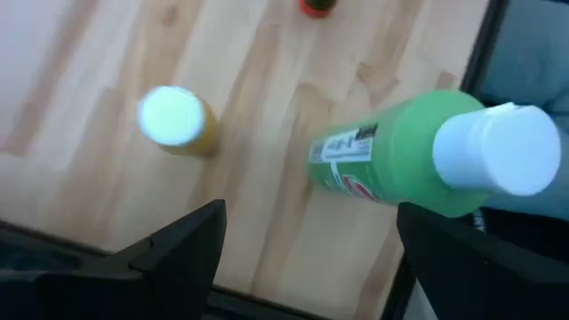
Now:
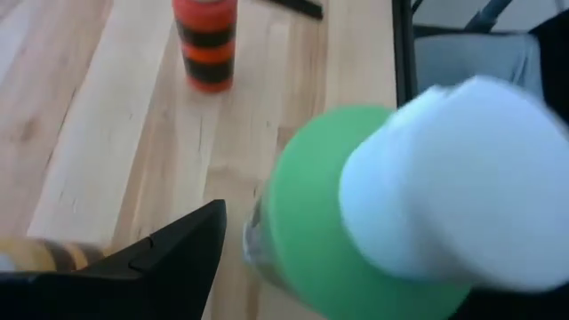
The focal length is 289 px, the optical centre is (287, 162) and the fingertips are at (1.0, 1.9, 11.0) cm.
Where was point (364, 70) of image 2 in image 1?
[449, 27]
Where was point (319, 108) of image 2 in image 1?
[399, 53]
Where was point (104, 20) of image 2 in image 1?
out of view
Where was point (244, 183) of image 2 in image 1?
[322, 100]
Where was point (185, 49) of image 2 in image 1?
out of view
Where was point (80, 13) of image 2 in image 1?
out of view
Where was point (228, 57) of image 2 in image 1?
out of view
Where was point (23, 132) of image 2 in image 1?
[167, 16]
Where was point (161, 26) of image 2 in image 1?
out of view
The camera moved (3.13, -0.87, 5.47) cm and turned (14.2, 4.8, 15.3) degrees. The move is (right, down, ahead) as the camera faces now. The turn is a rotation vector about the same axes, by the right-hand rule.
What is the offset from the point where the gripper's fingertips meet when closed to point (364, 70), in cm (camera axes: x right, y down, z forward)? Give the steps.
In image 1: (449, 27)
Lens distortion: small, but there's too little parallax to triangulate reliably
Depth ≈ 24.3 cm
Right of the camera = (x - centre x) * depth / focal length = (364 - 287) * 24.3 / 289 = 6.5 cm
Down from the camera = (y - centre y) * depth / focal length = (70 - 162) * 24.3 / 289 = -7.7 cm
From the fingertips = (right, down, depth) - fingertips = (6.5, -7.7, 24.3) - (1.0, 1.9, 11.0) = (5.5, -9.6, 13.3) cm
Between the fingers? no
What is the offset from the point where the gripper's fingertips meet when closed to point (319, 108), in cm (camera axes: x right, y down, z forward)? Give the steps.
In image 1: (399, 53)
Lens distortion: small
Without the rotation = (399, 53) rotated by (-14.2, -4.8, -15.3) degrees = (345, 110)
Disparity in x = 345 - 319 = 26 px
Pixels from centre = 345 - 287 = 58 px
Depth = (focal length * move right - pixels from centre * move ahead) / disparity = (289 * 3.13 - 58 * 5.47) / 26 = (904.57 - 317.26) / 26 = 587.31 / 26 = 22.6 cm
Right of the camera = (x - centre x) * depth / focal length = (319 - 287) * 22.6 / 289 = 2.5 cm
Down from the camera = (y - centre y) * depth / focal length = (108 - 162) * 22.6 / 289 = -4.2 cm
From the fingertips = (right, down, depth) - fingertips = (2.5, -4.2, 22.6) - (1.0, 1.9, 11.0) = (1.5, -6.1, 11.6) cm
Between the fingers? no
